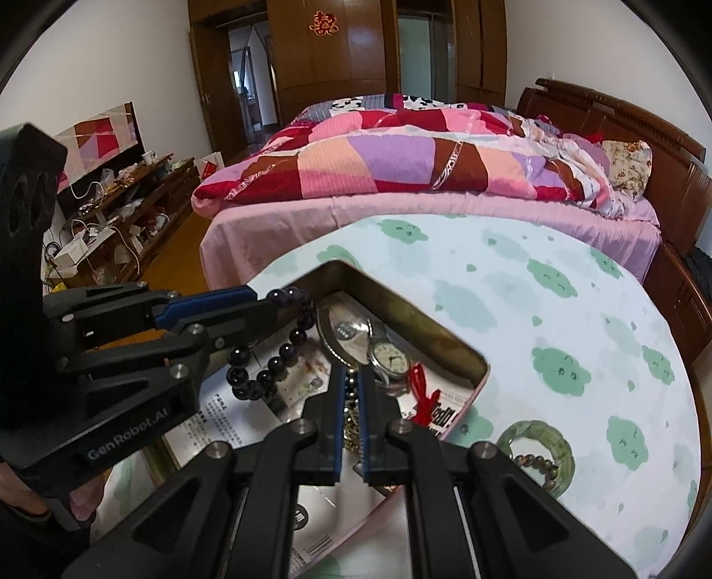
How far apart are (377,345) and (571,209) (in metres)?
0.964

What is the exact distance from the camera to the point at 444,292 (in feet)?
0.808

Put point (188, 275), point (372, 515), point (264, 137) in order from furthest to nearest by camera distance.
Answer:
1. point (264, 137)
2. point (188, 275)
3. point (372, 515)

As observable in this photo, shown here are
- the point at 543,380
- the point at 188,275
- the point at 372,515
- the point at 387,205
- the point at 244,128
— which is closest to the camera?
the point at 372,515

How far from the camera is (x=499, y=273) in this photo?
0.255 meters

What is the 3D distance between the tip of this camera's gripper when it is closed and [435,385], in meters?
0.082

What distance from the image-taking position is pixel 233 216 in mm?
712

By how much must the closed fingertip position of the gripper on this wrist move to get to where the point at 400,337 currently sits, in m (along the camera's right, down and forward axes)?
(0.041, -0.010, 0.080)

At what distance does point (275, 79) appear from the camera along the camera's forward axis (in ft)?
7.014

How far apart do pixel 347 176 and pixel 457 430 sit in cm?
68.1

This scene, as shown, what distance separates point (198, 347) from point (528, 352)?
0.235m

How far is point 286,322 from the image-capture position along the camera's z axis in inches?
8.61

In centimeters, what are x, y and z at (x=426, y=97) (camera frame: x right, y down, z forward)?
(107.4, -277.8, 278.8)

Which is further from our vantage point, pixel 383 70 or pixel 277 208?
pixel 383 70

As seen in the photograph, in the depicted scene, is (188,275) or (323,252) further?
(188,275)

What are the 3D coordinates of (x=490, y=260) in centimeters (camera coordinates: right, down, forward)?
(15.7, -4.8, 26.9)

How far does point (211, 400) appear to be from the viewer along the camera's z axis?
174mm

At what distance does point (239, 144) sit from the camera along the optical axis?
3.075 metres

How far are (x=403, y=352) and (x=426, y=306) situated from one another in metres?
0.063

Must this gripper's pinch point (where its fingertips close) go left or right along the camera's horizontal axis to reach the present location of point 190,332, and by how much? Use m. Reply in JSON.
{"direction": "left", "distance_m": 0.065}

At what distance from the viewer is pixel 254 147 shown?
10.641 ft

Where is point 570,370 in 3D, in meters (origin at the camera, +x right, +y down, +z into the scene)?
(0.193, 0.057, 0.172)

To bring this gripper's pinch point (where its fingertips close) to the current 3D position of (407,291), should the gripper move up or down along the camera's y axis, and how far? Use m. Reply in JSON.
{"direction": "up", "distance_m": 0.049}

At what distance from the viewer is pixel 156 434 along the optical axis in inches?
2.46

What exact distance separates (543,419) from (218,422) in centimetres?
23.8

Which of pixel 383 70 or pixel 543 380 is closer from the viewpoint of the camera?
pixel 543 380

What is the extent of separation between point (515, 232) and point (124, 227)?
176.6cm
